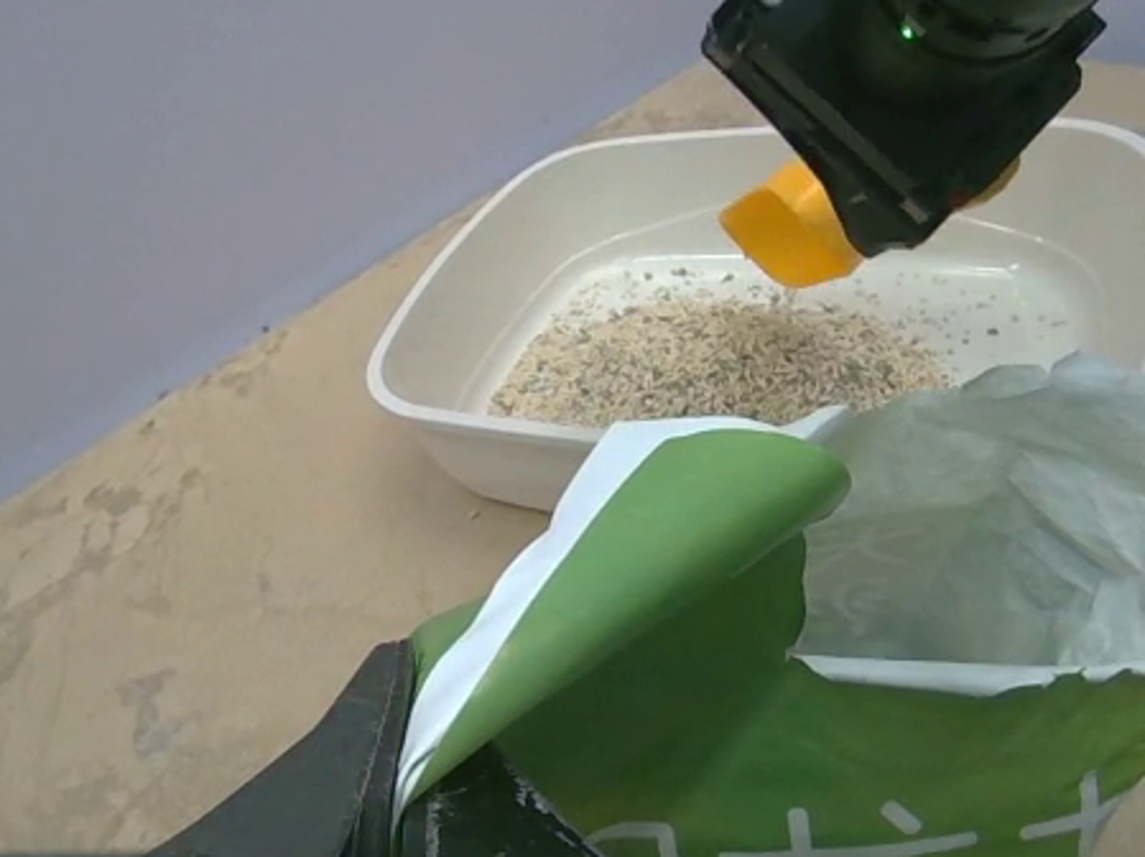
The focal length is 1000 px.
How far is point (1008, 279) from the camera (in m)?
0.542
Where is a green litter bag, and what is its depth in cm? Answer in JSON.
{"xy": [743, 687], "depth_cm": 14.8}
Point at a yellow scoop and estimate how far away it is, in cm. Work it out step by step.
Location: (789, 230)
Opposite edges: (760, 190), (823, 280)
Span in the image = sqrt((823 - 760)^2 + (280 - 190)^2) = 110 px
True span: about 5.0 cm
Distance from the camera = focal length * true span / span in the image = 1000 * 5.0 / 110 = 45.5 cm
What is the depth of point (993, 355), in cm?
50.5
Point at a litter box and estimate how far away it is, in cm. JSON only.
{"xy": [1064, 266], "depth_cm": 52.3}
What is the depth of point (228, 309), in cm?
75.3
